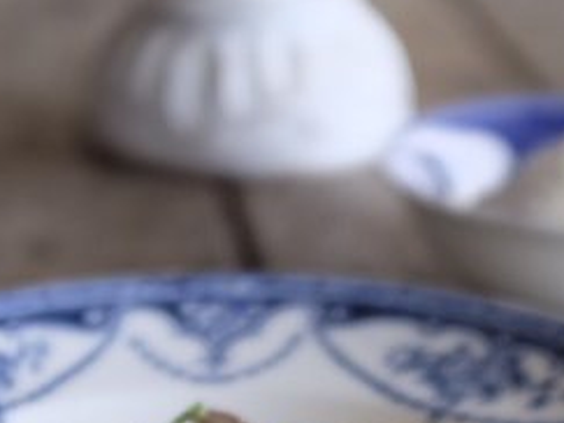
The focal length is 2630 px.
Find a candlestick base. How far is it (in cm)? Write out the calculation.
Pixel: (256, 89)
Edges: (96, 105), (409, 75)
Size in the image = sqrt((409 - 96)^2 + (105 - 75)^2) = 314 px
Physical size: about 10.8 cm
Distance from the camera = focal length * physical size / size in the image = 2630 * 10.8 / 314 = 90.5 cm
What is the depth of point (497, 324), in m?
0.676
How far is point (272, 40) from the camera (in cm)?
90.4
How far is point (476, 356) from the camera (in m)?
0.672
